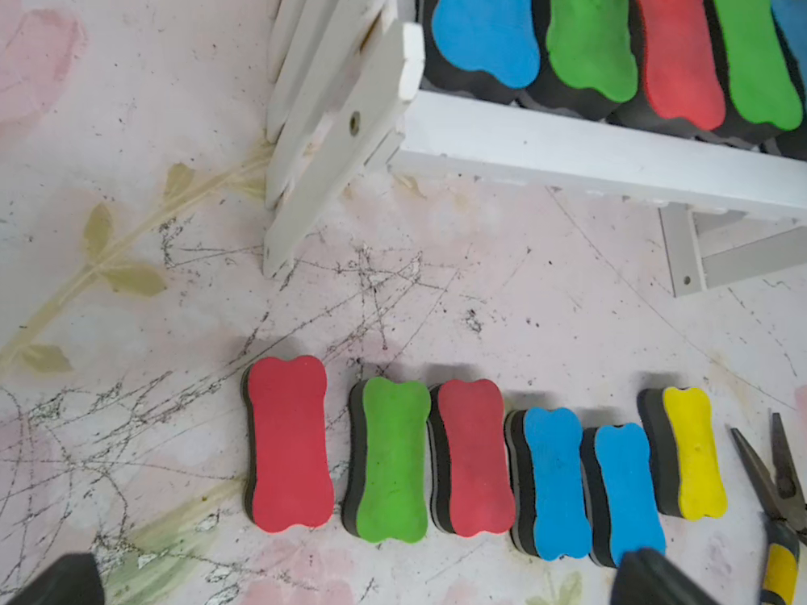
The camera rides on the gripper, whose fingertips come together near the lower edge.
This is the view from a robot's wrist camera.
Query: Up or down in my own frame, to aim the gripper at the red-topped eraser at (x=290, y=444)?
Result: down
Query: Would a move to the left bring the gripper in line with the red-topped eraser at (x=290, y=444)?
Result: yep
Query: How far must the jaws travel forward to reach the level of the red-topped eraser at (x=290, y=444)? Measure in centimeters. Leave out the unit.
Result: 12.6
